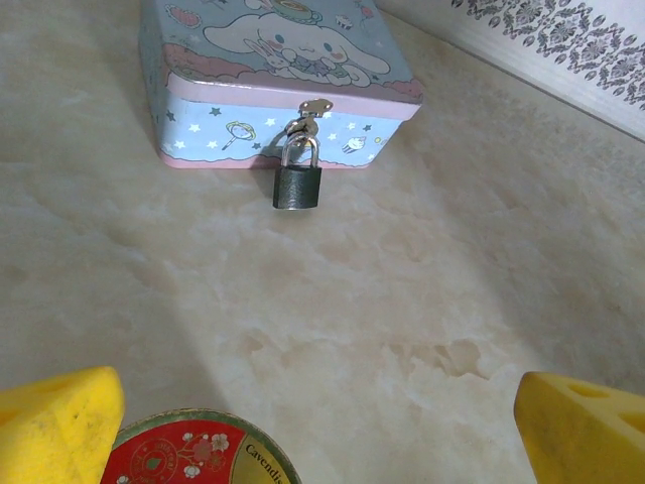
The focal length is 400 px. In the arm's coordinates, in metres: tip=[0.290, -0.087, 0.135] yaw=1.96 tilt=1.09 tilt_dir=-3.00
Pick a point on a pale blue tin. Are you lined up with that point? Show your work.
Pale blue tin: pixel (273, 61)
Spot straight below the gripper: (227, 435)
Error right in the image: about -0.010 m (as if seen from straight overhead; perspective puts the point's pixel right of the landing spot)
Error up in the image: about 0.193 m
Image right, in the arm's axes = (cos(yaw), sin(yaw)) = (cos(1.96), sin(1.96)) = (-0.379, 0.925)
Image up, in the arm's axes = (-sin(yaw), cos(yaw)) = (-0.925, -0.379)
Move = error right * image right + error up * image up = -0.010 * (-0.379, 0.925) + 0.193 * (-0.925, -0.379) = (-0.175, -0.082) m
Target = tip + move = (0.290, -0.087) + (-0.175, -0.082) = (0.115, -0.169) m
Distance to move = sqrt((-0.175)^2 + (-0.082)^2) = 0.193 m
Lined up (within 0.02 m)? 0.193 >= 0.02, so no
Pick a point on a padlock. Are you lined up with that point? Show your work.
Padlock: pixel (297, 186)
Spot straight below the gripper: (227, 435)
Error right in the image: about 0.030 m
Error up in the image: about 0.155 m
Image right, in the arm's axes = (cos(yaw), sin(yaw)) = (cos(1.96), sin(1.96)) = (-0.379, 0.925)
Image up, in the arm's axes = (-sin(yaw), cos(yaw)) = (-0.925, -0.379)
Move = error right * image right + error up * image up = 0.030 * (-0.379, 0.925) + 0.155 * (-0.925, -0.379) = (-0.155, -0.031) m
Target = tip + move = (0.290, -0.087) + (-0.155, -0.031) = (0.135, -0.118) m
Distance to move = sqrt((-0.155)^2 + (-0.031)^2) = 0.158 m
Lined up (within 0.02 m)? 0.158 >= 0.02, so no
